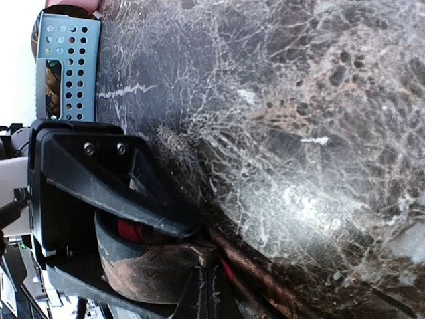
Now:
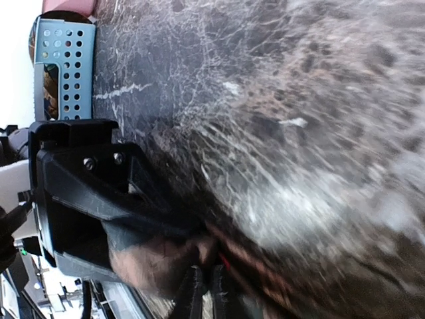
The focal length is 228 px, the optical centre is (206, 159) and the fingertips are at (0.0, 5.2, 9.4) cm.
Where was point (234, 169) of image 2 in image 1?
[247, 186]
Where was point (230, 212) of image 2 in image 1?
[240, 232]
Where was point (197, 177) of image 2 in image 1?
[204, 190]
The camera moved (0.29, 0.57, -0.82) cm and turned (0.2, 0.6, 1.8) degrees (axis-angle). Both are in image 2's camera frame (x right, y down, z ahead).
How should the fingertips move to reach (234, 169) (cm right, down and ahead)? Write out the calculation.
In image 1: (247, 186)
Lens distortion: small
With the camera's turn undone = (247, 186) rotated by (-0.2, -0.6, -1.8) degrees = (245, 185)
Shift in y = 185 - 169 = 16 px
Pixels from centre = 185 - 159 = 26 px
Depth = (focal length * move down - pixels from centre * move ahead) / shift = (228 * 0.57 - 26 * (-0.82)) / 16 = (129.96 - (-21.32)) / 16 = 151.28 / 16 = 9.5 cm
Right of the camera = (x - centre x) * depth / focal length = (234 - 206) * 9.5 / 228 = 1.2 cm
Down from the camera = (y - centre y) * depth / focal length = (169 - 159) * 9.5 / 228 = 0.4 cm
From the fingertips = (right, down, depth) - fingertips = (1.2, 0.4, 9.5) - (0.0, 5.2, 9.4) = (1.2, -4.8, 0.1) cm
Between the fingers? no
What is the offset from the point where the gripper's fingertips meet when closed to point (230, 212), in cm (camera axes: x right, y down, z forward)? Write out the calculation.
In image 1: (240, 232)
Lens distortion: small
With the camera's turn undone = (240, 232) rotated by (-0.2, -0.6, -1.8) degrees = (240, 232)
Shift in y = 232 - 212 = 20 px
Pixels from centre = 232 - 159 = 73 px
Depth = (focal length * move down - pixels from centre * move ahead) / shift = (228 * 0.57 - 73 * (-0.82)) / 20 = (129.96 - (-59.86)) / 20 = 189.82 / 20 = 9.5 cm
Right of the camera = (x - centre x) * depth / focal length = (230 - 206) * 9.5 / 228 = 1.0 cm
Down from the camera = (y - centre y) * depth / focal length = (212 - 159) * 9.5 / 228 = 2.2 cm
From the fingertips = (right, down, depth) - fingertips = (1.0, 2.2, 9.5) - (0.0, 5.2, 9.4) = (1.0, -3.0, 0.1) cm
Between the fingers? no
